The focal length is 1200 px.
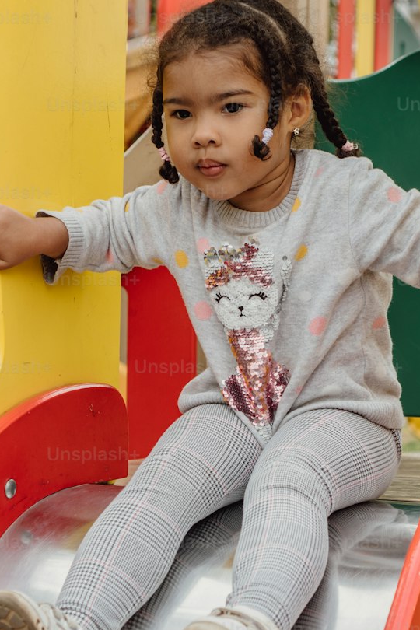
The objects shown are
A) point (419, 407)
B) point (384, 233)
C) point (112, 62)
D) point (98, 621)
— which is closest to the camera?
point (98, 621)

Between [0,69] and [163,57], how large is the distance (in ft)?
0.83

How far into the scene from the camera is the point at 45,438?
5.89ft

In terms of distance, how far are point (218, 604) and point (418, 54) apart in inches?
55.1

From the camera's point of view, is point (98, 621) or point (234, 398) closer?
point (98, 621)

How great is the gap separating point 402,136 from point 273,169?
0.84m

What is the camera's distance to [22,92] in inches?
72.3

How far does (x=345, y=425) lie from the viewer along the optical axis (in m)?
1.65

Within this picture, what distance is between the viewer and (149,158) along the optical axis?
244cm

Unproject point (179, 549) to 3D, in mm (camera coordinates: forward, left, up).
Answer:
(1590, 41, -310)

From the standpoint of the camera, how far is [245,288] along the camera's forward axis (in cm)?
174

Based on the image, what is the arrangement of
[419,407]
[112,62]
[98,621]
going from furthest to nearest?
[419,407], [112,62], [98,621]

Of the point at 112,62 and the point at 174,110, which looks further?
the point at 112,62

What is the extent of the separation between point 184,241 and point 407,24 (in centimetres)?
473

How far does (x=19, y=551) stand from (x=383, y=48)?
4080 mm

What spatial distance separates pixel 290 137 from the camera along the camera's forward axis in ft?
5.95

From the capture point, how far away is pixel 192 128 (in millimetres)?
1685

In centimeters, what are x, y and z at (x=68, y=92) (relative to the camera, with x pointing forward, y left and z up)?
(195, 23, 36)

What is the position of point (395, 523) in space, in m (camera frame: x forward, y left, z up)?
(1.61, -0.25, -0.28)

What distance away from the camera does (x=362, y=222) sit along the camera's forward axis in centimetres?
169

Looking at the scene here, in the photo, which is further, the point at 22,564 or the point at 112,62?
the point at 112,62

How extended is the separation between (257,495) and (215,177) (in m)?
0.46

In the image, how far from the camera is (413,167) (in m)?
2.50
